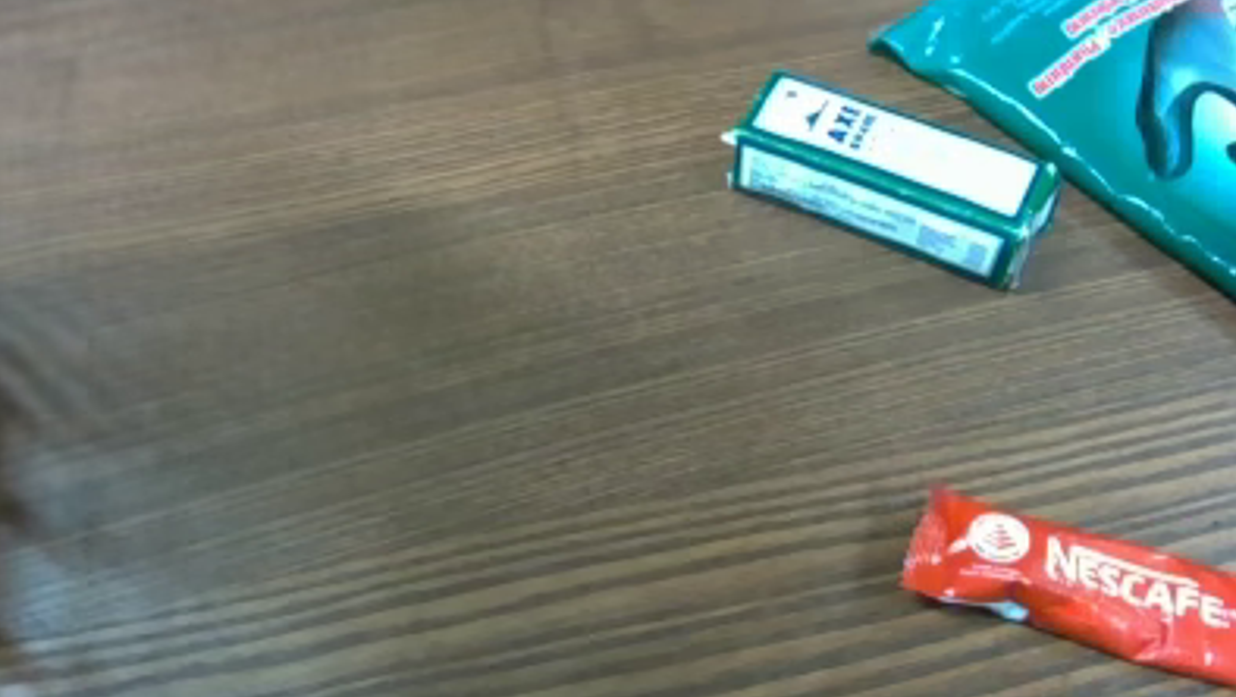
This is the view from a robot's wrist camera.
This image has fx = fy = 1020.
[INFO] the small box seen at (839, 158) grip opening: 3.6 cm
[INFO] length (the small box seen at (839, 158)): 9.3 cm
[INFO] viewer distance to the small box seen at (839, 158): 30.1 cm
